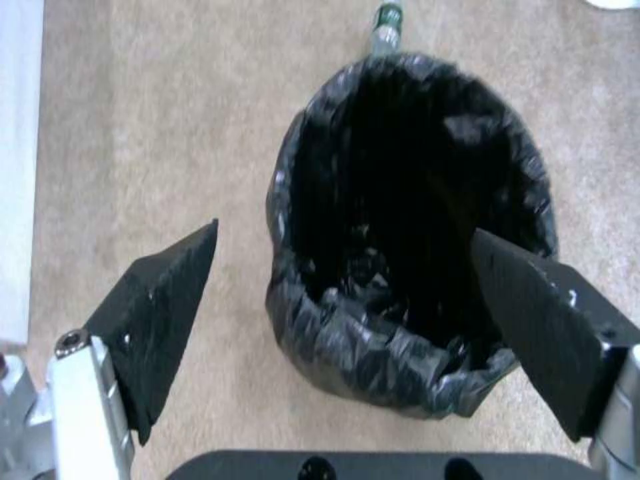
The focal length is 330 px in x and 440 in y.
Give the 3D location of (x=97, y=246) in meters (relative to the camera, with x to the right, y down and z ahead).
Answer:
(-0.349, 0.009, 0.508)

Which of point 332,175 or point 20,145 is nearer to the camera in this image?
point 332,175

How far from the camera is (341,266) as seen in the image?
0.509 m

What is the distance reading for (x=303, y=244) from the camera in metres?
0.301

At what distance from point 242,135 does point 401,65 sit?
35.1 cm

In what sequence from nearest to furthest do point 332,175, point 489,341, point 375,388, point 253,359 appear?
point 375,388 → point 489,341 → point 332,175 → point 253,359

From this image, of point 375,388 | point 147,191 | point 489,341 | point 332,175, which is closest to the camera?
point 375,388

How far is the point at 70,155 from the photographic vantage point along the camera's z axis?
1.783ft

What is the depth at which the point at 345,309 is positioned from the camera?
0.244 metres

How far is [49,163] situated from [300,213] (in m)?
0.499

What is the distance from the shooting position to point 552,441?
0.491m

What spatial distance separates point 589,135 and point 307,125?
690mm

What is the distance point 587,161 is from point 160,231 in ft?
2.672

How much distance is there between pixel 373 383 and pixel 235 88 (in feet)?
1.709

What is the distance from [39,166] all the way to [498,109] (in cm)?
67.0

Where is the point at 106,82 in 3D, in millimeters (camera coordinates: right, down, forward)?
(-389, -214, 589)

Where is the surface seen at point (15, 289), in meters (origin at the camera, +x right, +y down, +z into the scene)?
(-0.421, 0.053, 0.446)

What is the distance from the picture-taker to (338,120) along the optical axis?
31.3 centimetres

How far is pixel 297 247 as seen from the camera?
0.269 meters

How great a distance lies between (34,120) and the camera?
54.0 cm

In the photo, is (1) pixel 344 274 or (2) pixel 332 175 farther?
(1) pixel 344 274

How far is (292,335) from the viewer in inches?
9.37
